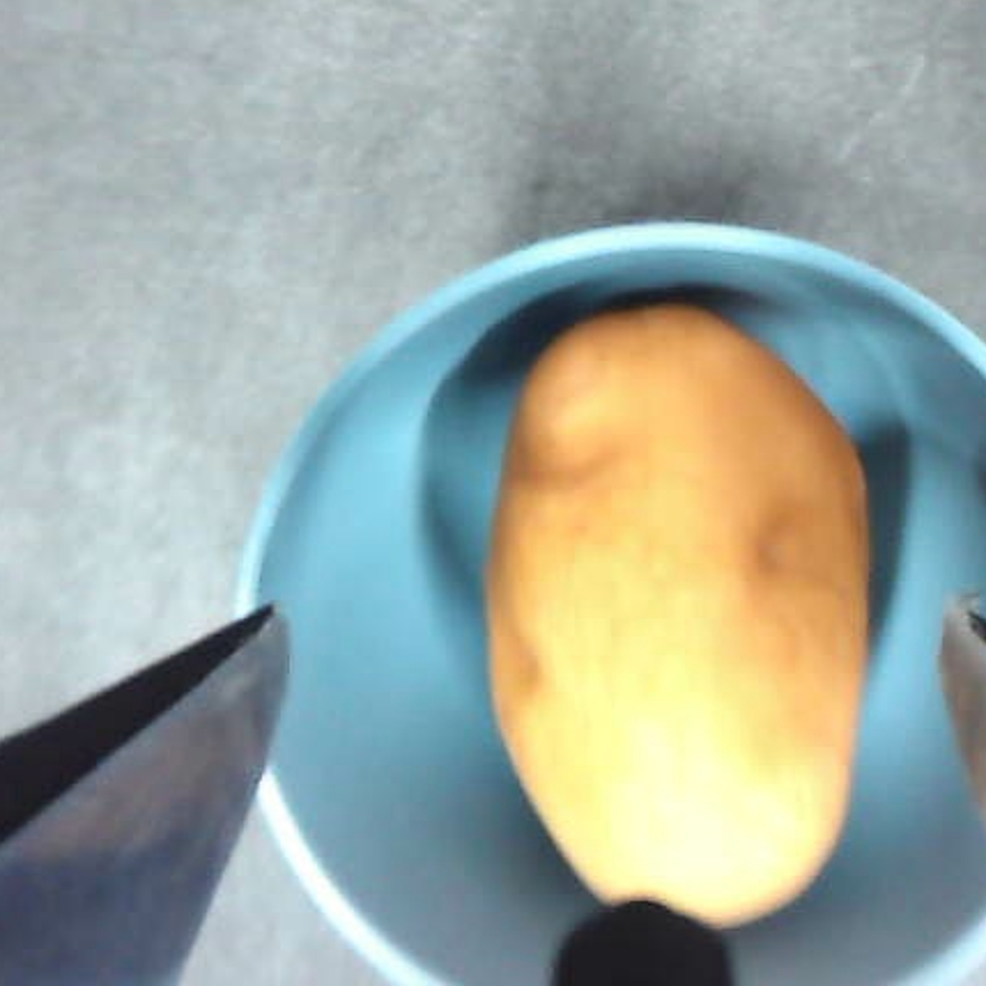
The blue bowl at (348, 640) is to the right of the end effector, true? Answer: no
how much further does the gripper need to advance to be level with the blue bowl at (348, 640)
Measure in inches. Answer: 1.0 inches ahead.
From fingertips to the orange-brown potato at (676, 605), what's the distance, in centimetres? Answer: 0.7 centimetres from the fingertips.
